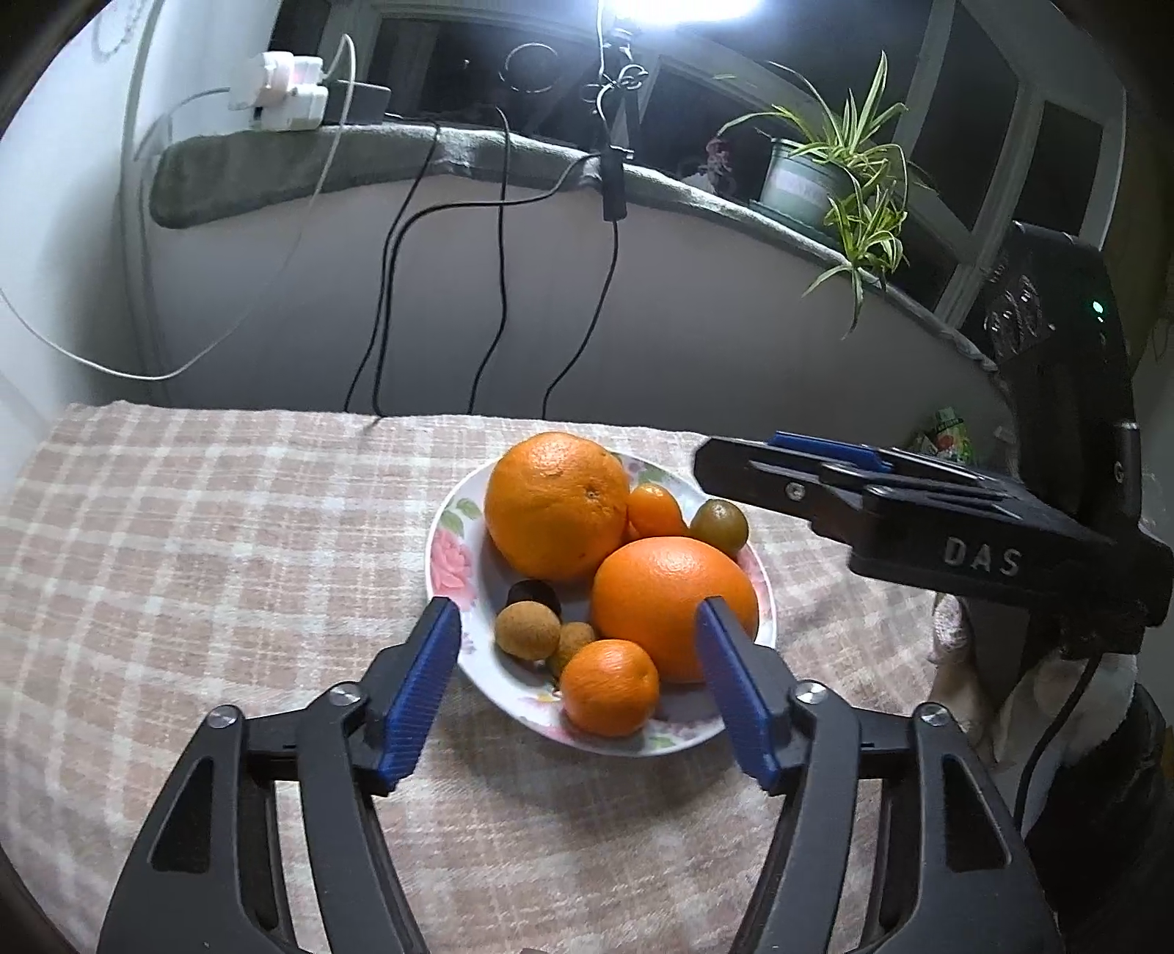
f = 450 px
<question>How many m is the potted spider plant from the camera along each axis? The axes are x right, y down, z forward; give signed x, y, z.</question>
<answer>(0.308, -0.356, 0.371)</answer>
